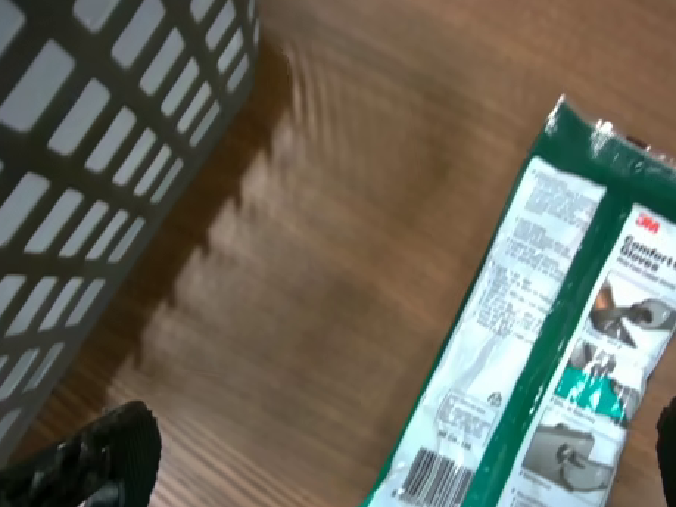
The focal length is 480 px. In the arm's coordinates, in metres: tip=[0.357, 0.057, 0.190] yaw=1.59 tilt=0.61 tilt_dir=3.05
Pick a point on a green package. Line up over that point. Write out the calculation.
Green package: at (504, 457)
Going straight down, the gripper lands at: (382, 363)
Gap right in the picture ≈ 0.072 m
Gap up in the picture ≈ -0.053 m
Picture right, in the arm's axes = (cos(yaw), sin(yaw)) = (cos(1.59), sin(1.59)) = (-0.019, 1.000)
Picture up, in the arm's axes = (-sin(yaw), cos(yaw)) = (-1.000, -0.019)
Move = gap right × picture right + gap up × picture up = 0.072 × (-0.019, 1.000) + (-0.053) × (-1.000, -0.019) = (0.052, 0.073) m
Target = tip + move = (0.357, 0.057) + (0.052, 0.073) = (0.409, 0.130) m
Length of the move = √(0.052² + 0.073²) = 0.090 m
Already lined up (within 0.02 m)? 0.090 ≥ 0.02, so no
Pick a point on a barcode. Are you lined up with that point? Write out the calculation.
Barcode: at (435, 485)
Going straight down, the gripper lands at: (382, 363)
Gap right in the picture ≈ 0.031 m
Gap up in the picture ≈ -0.068 m
Picture right, in the arm's axes = (cos(yaw), sin(yaw)) = (cos(1.59), sin(1.59)) = (-0.019, 1.000)
Picture up, in the arm's axes = (-sin(yaw), cos(yaw)) = (-1.000, -0.019)
Move = gap right × picture right + gap up × picture up = 0.031 × (-0.019, 1.000) + (-0.068) × (-1.000, -0.019) = (0.067, 0.032) m
Target = tip + move = (0.357, 0.057) + (0.067, 0.032) = (0.424, 0.089) m
Length of the move = √(0.067² + 0.032²) = 0.074 m
Lined up (within 0.02 m)? 0.074 ≥ 0.02, so no
